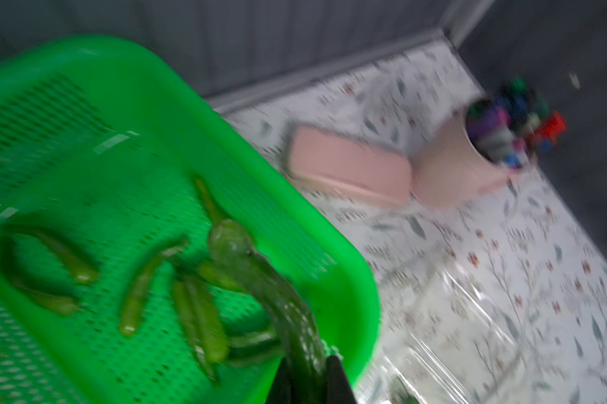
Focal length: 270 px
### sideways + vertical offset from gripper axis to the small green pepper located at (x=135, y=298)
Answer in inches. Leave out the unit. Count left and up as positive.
[6.5, -3.7]

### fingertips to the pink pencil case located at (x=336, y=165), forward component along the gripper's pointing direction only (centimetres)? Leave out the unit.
26.7

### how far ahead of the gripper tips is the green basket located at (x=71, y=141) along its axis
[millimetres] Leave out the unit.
227

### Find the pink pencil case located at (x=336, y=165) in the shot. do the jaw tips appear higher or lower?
lower

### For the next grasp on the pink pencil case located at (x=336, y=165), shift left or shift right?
right

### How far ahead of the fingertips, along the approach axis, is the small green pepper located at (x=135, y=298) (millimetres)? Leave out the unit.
136

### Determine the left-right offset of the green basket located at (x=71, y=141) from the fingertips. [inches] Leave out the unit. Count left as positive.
9.9

